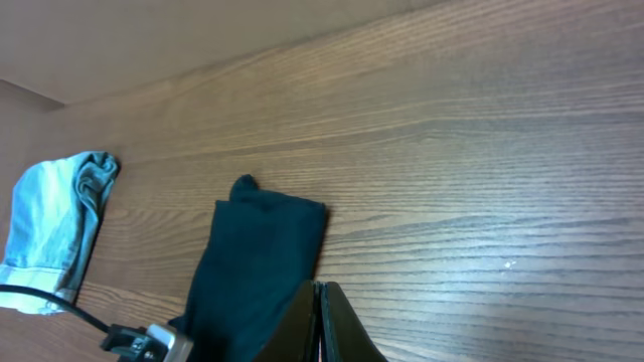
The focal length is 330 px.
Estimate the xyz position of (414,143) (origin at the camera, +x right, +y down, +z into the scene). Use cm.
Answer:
(10.1, -3.9, 34.7)

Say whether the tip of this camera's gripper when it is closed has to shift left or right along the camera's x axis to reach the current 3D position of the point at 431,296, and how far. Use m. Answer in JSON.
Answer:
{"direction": "right", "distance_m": 0.103}

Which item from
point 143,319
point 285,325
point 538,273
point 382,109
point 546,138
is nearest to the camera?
point 285,325

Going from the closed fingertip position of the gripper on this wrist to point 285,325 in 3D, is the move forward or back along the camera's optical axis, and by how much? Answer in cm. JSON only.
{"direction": "back", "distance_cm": 2.9}

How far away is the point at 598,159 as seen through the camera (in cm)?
26.8

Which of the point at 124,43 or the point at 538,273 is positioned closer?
the point at 538,273

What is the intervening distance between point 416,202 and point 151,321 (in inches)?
15.40

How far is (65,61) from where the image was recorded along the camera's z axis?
59.5cm

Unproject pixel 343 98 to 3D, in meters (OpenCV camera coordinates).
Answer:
(0.031, -0.102, 0.407)

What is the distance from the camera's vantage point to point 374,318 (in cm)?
31.3

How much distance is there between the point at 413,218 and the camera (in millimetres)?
325

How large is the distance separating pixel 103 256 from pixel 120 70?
340mm

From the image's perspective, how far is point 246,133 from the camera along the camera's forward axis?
1.541 feet

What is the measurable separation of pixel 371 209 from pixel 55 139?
0.802 metres

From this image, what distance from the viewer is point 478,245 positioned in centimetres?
29.0

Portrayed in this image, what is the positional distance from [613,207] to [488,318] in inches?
5.16

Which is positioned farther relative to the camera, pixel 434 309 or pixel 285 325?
pixel 434 309

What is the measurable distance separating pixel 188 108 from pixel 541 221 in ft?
1.703

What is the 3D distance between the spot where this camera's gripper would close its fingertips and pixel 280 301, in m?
0.285

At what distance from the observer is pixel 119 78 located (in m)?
0.636

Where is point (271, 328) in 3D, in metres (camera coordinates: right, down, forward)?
(-0.052, 0.163, 0.355)

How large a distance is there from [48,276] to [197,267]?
11.93 inches

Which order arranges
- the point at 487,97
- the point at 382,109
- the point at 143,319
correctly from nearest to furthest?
the point at 487,97
the point at 382,109
the point at 143,319

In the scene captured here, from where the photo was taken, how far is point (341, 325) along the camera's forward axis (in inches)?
2.58

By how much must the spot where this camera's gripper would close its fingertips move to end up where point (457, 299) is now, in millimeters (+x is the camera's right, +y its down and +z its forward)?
(122, 71, 191)

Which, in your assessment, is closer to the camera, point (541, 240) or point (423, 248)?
point (541, 240)

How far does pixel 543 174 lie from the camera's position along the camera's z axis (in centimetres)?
28.3
